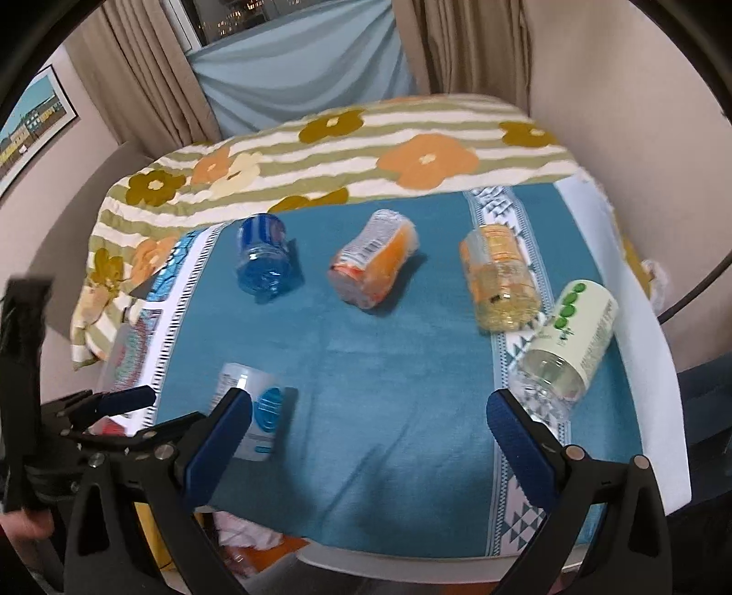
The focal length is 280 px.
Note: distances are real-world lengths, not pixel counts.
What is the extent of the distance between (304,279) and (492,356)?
0.217 meters

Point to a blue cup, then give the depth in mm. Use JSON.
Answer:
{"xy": [266, 259], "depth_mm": 273}

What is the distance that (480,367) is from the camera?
8.98 inches

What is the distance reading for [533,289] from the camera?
0.199 meters

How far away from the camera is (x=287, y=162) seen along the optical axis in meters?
0.830

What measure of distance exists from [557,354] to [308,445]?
21.3 cm

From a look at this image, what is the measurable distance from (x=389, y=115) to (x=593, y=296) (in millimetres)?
976

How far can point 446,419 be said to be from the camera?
0.700 feet

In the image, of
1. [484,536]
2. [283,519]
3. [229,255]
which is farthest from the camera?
[229,255]

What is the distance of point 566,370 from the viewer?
6.19 inches

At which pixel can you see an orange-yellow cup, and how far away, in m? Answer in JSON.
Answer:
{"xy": [501, 279], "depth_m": 0.204}

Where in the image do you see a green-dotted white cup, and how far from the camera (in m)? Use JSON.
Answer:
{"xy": [565, 339], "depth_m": 0.163}

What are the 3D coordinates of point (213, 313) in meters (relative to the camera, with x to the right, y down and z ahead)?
(-0.201, 0.001, 0.329)

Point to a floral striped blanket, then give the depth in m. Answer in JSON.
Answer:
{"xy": [366, 147], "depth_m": 0.773}

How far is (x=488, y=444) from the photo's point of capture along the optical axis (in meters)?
0.195

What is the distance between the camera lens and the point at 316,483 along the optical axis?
8.10 inches

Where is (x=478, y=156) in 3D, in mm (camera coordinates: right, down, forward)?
(308, -434, 651)

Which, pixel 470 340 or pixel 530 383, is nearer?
pixel 530 383

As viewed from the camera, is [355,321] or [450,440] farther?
[355,321]

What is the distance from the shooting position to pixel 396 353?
0.826 ft

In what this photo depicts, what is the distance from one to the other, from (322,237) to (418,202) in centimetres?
13.5

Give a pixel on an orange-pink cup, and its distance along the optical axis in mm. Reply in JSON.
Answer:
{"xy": [373, 263], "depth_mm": 240}
